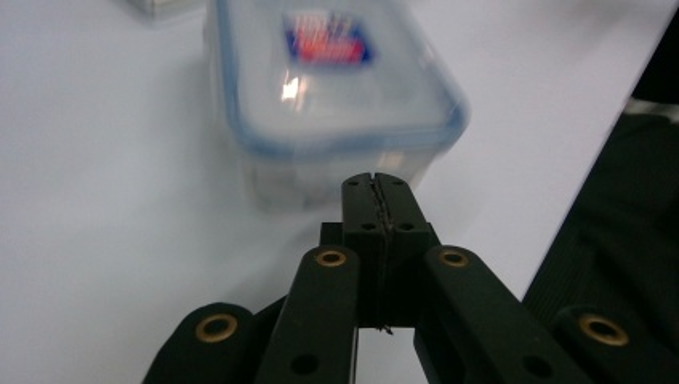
how far away is the spot at x=154, y=349 from the camera in this shot
Answer in inches.
Answer:
The camera sees the spot at x=154, y=349 at a depth of 4.6 in.
The spot at x=234, y=32 — depth, in inches?
Answer:
The range from the camera to the spot at x=234, y=32 is 5.3 in.
Estimate the camera's range to the spot at x=341, y=64. Answer in inches.
Answer:
Looking through the camera, the spot at x=341, y=64 is about 5.4 in away.
